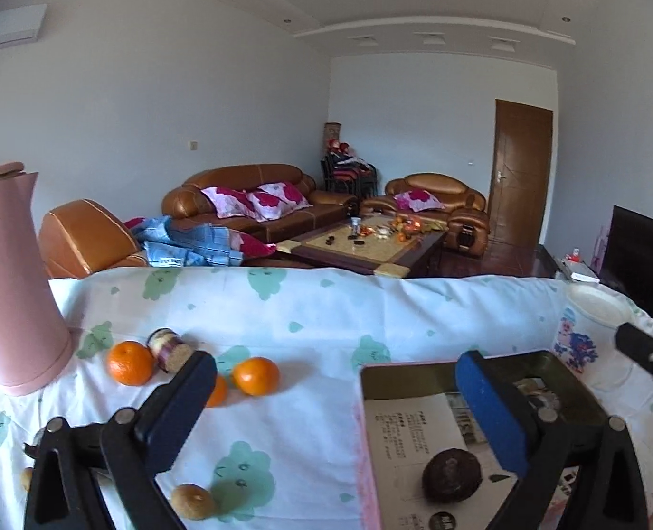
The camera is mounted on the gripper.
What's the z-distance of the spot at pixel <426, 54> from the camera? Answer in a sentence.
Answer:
From the viewpoint of this photo, the spot at pixel <426, 54> is 332.3 centimeters away.
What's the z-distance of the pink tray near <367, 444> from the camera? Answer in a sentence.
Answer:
From the viewpoint of this photo, the pink tray near <367, 444> is 14.0 centimeters away.
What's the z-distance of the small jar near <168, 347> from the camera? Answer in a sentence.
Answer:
From the viewpoint of this photo, the small jar near <168, 347> is 23.6 centimeters away.
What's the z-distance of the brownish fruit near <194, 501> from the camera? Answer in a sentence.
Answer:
From the viewpoint of this photo, the brownish fruit near <194, 501> is 11.4 centimeters away.
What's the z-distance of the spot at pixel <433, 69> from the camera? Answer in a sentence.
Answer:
From the viewpoint of this photo, the spot at pixel <433, 69> is 336.2 centimeters away.
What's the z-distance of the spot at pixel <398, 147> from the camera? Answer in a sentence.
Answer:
From the viewpoint of this photo, the spot at pixel <398, 147> is 398.4 centimeters away.
